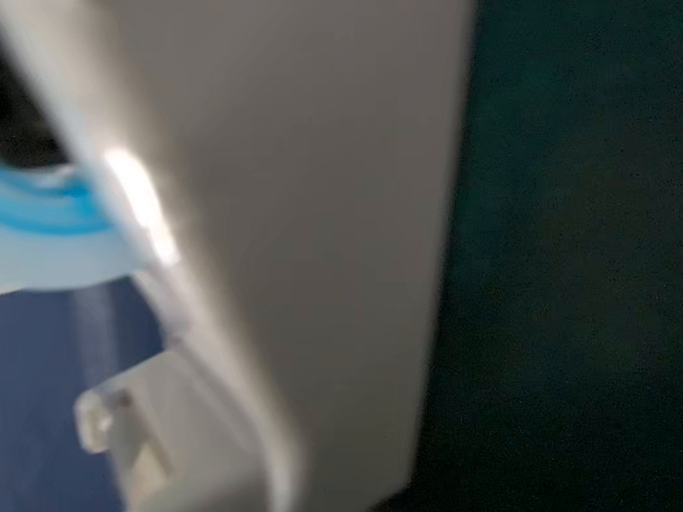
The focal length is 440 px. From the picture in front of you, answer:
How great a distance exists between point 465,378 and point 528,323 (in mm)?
14

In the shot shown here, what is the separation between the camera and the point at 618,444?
2.14 inches

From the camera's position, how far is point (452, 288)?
0.07 meters

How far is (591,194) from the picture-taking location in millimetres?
49

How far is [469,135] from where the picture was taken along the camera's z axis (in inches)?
2.31

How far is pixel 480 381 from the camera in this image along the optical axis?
66 mm

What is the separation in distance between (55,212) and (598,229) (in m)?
0.06

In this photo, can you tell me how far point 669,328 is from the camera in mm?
47

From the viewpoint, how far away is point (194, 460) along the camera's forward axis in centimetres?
6.5

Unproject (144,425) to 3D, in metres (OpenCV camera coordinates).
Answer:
(-0.034, 0.027, 0.072)

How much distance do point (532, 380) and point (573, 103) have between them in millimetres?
32

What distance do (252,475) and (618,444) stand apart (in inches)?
1.82

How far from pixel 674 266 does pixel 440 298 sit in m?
0.03

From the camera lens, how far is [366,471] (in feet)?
0.24

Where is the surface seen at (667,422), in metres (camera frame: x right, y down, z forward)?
(0.033, 0.016, 0.050)

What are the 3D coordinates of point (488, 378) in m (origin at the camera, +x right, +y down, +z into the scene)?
(0.020, 0.016, 0.065)

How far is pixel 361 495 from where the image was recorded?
0.245 feet
